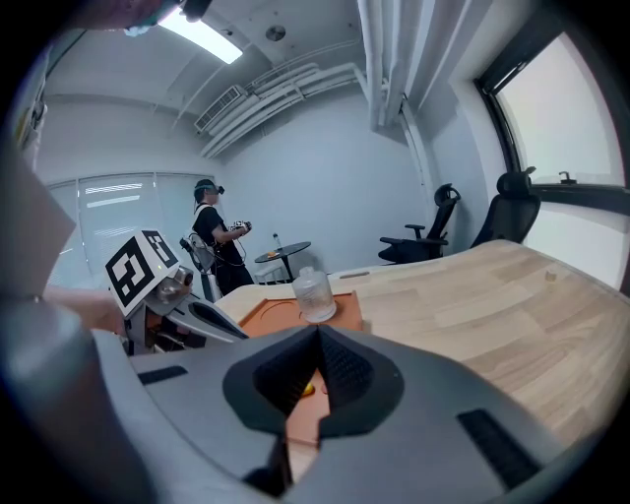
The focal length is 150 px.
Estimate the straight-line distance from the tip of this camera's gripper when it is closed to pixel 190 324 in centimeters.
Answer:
12.2

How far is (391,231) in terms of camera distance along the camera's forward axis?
187.7cm

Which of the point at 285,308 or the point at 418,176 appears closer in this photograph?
the point at 285,308

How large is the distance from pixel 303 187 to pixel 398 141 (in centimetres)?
144.1

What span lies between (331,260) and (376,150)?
167.9 centimetres

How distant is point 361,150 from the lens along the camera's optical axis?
1.695 m

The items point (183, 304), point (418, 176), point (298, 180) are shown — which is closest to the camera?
point (183, 304)

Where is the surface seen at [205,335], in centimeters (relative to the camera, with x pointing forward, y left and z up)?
(11.8, 11.4, -8.5)

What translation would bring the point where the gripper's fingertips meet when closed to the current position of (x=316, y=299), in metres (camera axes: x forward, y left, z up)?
(0.139, -0.006, -0.030)

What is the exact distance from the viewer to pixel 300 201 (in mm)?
2136

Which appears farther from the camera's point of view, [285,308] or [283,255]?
[283,255]

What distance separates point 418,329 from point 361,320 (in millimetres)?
118

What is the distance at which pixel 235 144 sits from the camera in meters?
2.175

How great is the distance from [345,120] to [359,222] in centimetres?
145.6

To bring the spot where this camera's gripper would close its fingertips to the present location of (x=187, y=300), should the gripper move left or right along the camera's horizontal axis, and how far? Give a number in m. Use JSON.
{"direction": "left", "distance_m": 0.158}

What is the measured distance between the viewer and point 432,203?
1.251 meters

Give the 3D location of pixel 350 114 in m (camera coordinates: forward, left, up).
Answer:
(1.582, -0.460, 1.863)

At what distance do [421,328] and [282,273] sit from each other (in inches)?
94.70

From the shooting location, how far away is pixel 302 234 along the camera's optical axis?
2.282 metres

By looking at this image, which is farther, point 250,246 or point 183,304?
point 250,246

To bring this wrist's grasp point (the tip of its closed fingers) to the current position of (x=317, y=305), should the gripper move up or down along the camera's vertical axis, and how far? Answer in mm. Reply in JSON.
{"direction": "down", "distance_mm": 41}

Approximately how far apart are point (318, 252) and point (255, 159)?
6.137 ft

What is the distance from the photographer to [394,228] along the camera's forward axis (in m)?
1.854

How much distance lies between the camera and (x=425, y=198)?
1.333 meters

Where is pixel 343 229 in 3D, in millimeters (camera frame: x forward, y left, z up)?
(2076, -366, 301)

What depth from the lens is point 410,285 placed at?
1.238ft

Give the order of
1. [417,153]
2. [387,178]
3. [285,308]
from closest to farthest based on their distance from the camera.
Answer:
[285,308] → [417,153] → [387,178]
